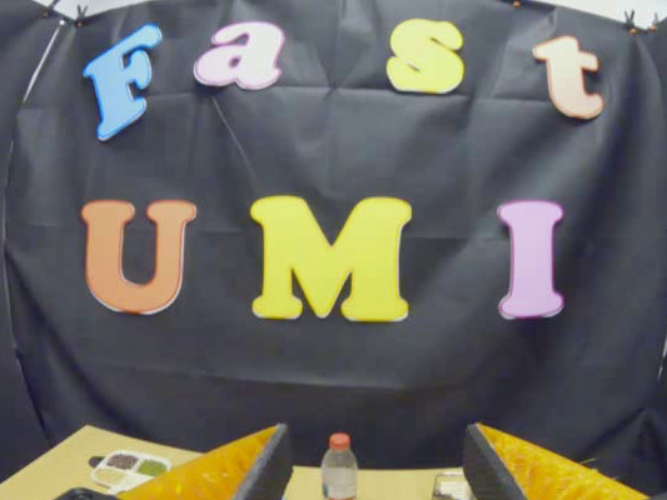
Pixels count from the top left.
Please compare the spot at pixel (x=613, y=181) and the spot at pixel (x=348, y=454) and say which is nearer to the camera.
spot at pixel (x=348, y=454)
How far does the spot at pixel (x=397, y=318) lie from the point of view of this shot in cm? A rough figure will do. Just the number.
88
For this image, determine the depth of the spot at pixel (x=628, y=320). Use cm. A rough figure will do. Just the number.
78
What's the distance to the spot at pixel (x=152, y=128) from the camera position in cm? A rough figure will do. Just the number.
89
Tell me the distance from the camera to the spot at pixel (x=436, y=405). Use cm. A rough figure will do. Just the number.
87
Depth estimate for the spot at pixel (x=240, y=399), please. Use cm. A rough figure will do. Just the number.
89
